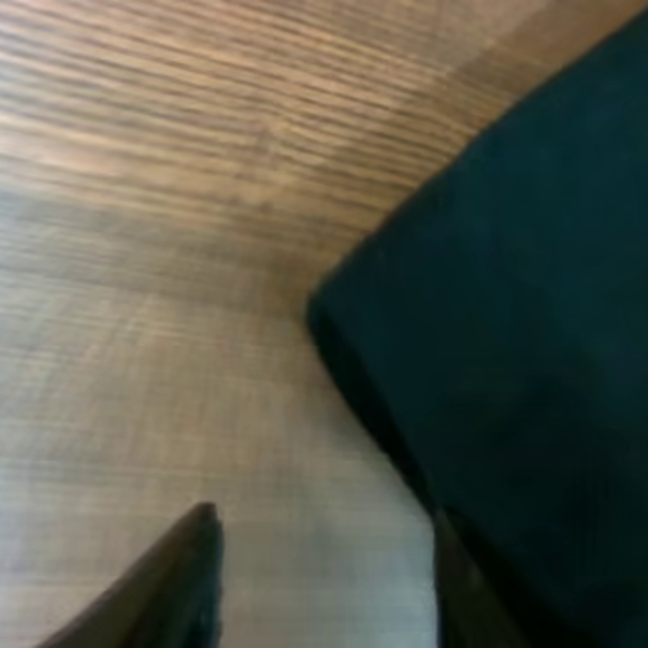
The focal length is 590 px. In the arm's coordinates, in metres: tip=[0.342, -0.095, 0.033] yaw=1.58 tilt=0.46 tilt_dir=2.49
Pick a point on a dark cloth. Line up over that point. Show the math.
Dark cloth: pixel (609, 324)
Spot straight below the gripper: (270, 447)
Error right in the image ≈ 0.086 m
Error up in the image ≈ 0.029 m
Image right, in the arm's axes = (cos(yaw), sin(yaw)) = (cos(1.58), sin(1.58)) = (-0.009, 1.000)
Image up, in the arm's axes = (-sin(yaw), cos(yaw)) = (-1.000, -0.009)
Move = error right * image right + error up * image up = 0.086 * (-0.009, 1.000) + 0.029 * (-1.000, -0.009) = (-0.030, 0.086) m
New position = tip + move = (0.342, -0.095) + (-0.030, 0.086) = (0.312, -0.009) m
Distance to move = sqrt((-0.030)^2 + 0.086^2) = 0.091 m
Lined up to begin with (within 0.02 m)? 0.091 >= 0.02, so no
